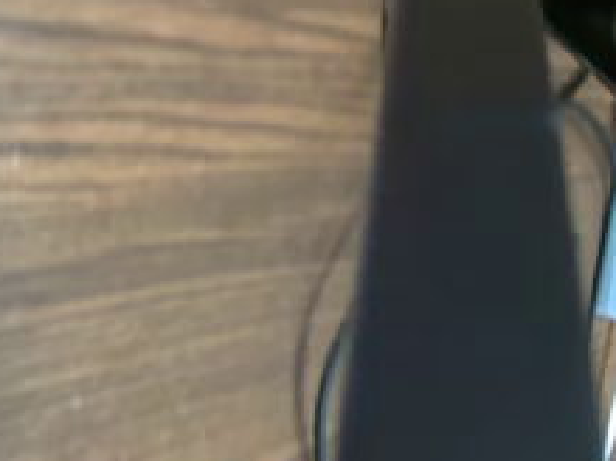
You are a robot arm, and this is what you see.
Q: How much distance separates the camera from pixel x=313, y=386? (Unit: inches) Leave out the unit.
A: 14.3
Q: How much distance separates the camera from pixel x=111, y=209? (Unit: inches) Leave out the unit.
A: 10.6
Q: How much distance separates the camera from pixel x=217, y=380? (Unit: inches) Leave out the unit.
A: 12.6
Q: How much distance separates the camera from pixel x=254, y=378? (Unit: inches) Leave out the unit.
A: 13.2
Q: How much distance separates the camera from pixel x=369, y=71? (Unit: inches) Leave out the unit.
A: 13.5
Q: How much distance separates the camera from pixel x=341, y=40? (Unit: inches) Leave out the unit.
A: 12.8
